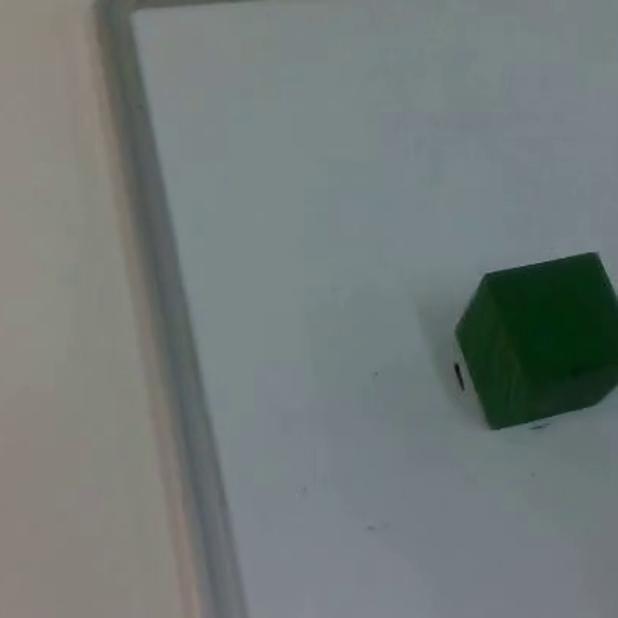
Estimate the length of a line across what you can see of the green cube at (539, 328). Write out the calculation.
Physical size ≈ 6.3 cm
Edges: (523, 267), (562, 412)
Size in the image = sqrt((562 - 523)^2 + (412 - 267)^2) = 150 px
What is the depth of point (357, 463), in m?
0.381
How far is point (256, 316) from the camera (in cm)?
40.5
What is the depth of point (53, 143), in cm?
43.2
